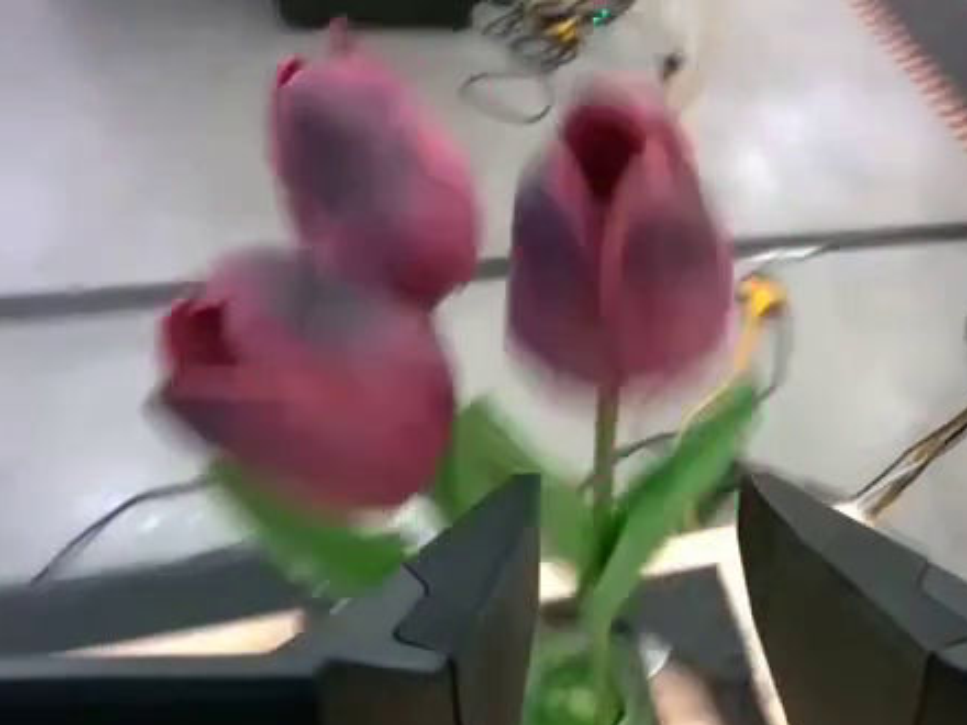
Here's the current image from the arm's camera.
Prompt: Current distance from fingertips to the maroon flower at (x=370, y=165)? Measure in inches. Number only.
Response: 2.8

